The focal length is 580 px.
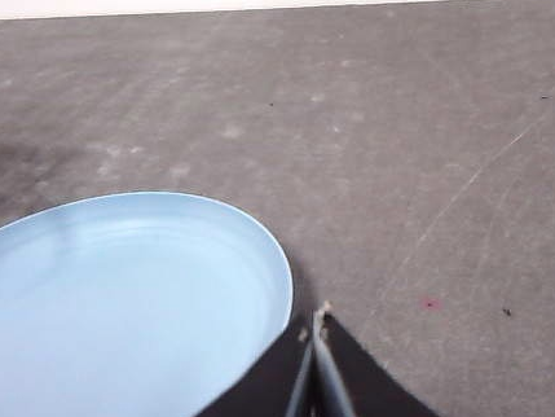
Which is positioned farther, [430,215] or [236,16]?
[236,16]

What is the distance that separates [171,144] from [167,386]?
24.3cm

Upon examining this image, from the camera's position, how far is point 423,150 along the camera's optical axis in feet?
1.360

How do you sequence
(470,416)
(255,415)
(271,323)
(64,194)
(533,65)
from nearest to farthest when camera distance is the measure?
(255,415) < (470,416) < (271,323) < (64,194) < (533,65)

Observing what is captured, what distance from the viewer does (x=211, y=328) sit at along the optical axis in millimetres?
293

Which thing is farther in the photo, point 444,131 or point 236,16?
point 236,16

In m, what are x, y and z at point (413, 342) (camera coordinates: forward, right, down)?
(0.273, 0.064, 0.064)

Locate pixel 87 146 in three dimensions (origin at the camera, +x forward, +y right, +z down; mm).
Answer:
(480, -152, -49)

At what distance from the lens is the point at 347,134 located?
44.9 centimetres

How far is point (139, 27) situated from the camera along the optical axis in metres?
0.738

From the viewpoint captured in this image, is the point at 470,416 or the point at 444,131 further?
the point at 444,131

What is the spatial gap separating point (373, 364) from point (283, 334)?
2.1cm

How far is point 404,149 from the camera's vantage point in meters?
0.420

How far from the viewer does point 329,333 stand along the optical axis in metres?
0.115

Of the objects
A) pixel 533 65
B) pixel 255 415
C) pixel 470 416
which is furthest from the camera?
pixel 533 65

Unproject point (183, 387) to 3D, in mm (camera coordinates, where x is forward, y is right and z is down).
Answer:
(265, -42, 81)

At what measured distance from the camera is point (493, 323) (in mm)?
276

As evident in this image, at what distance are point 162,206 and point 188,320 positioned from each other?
8.7cm

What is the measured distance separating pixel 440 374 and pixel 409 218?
0.118 meters

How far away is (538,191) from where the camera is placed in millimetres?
357

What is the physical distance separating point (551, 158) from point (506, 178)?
0.039 m

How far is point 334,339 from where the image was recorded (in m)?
0.111

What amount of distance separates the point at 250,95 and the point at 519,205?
0.271 meters
